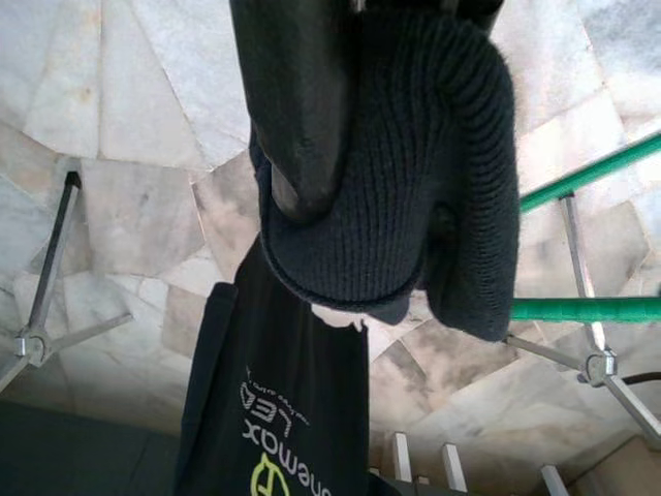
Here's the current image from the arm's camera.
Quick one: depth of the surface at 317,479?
about 538 millimeters
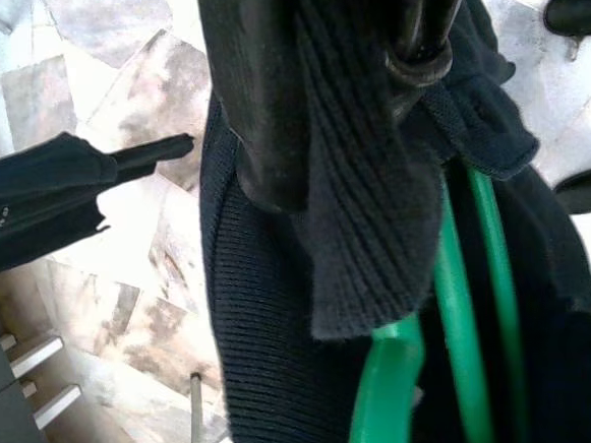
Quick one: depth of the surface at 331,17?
about 66 millimeters
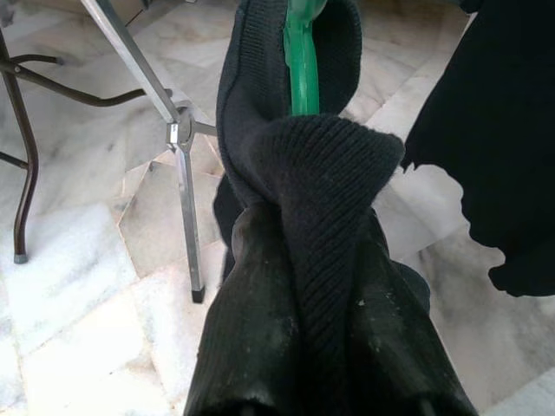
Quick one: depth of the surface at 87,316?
about 764 millimeters
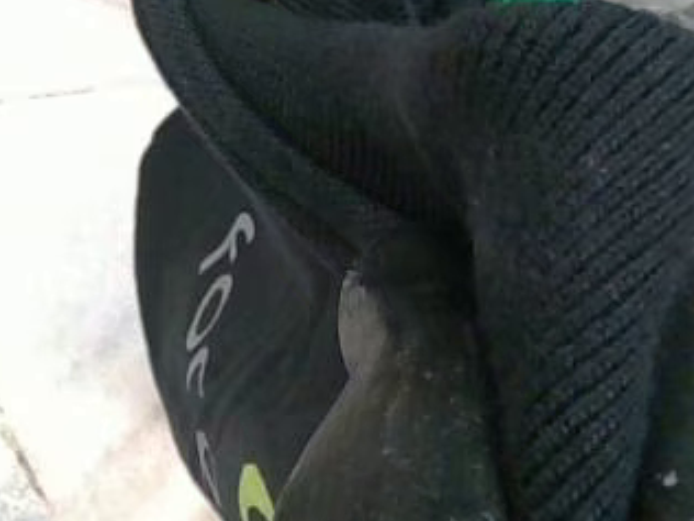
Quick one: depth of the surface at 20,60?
about 946 millimeters
